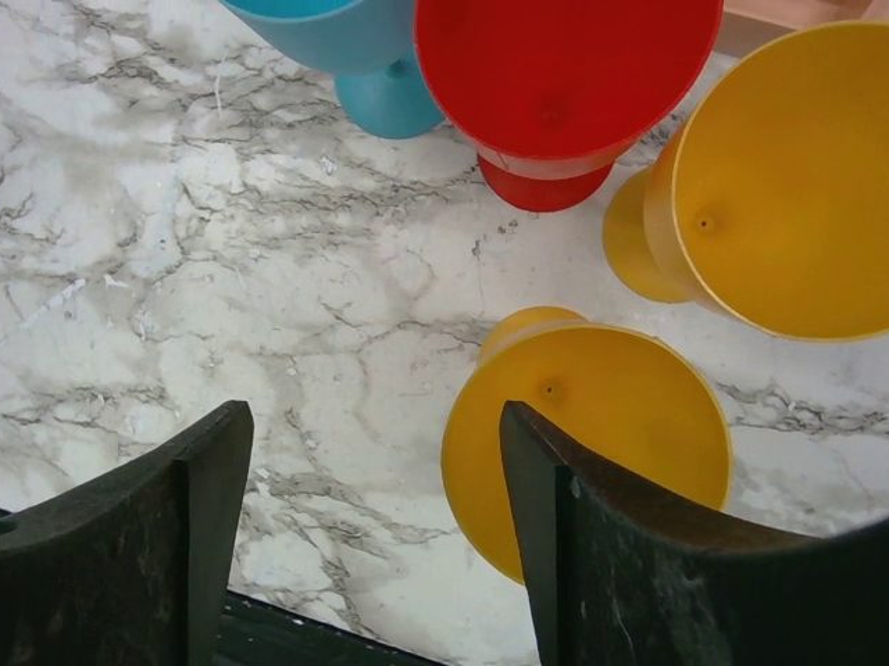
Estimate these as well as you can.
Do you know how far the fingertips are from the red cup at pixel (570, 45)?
Around 6.1 in.
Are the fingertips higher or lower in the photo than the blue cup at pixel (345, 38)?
Lower.
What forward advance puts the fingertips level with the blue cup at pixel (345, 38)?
Around 4.6 in.
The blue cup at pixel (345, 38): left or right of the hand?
Left.
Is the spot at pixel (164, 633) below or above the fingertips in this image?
Below.
